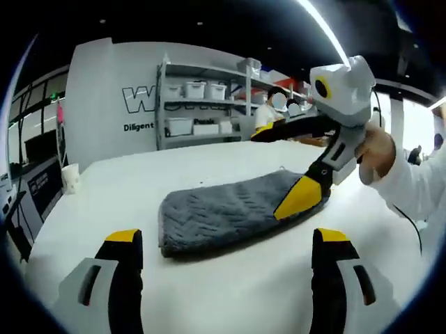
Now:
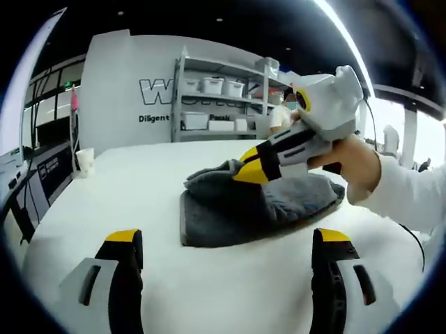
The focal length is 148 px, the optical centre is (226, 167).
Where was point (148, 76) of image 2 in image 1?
[131, 84]
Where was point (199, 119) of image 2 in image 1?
[183, 124]
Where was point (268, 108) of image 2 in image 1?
[252, 109]
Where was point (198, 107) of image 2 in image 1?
[182, 112]
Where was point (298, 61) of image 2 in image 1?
[280, 59]
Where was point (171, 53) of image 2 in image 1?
[152, 60]
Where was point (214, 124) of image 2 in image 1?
[198, 129]
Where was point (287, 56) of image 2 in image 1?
[269, 55]
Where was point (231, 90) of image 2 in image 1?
[213, 93]
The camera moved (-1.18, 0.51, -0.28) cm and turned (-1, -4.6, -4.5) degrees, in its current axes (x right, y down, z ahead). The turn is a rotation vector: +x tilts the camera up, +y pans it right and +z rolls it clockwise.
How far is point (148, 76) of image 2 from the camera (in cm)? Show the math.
Match in image 1: (131, 84)
Lens distortion: too large to triangulate
Depth ≈ 192.4 cm
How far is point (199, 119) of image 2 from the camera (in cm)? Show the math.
Match in image 1: (183, 124)
Lens distortion: small
Corrected for the turn = (183, 124) rotated by (1, 4.6, 4.5) degrees = (199, 119)
Parallax in x = 199 − 199 = 0 px, too small to triangulate
Depth ≈ 226.4 cm
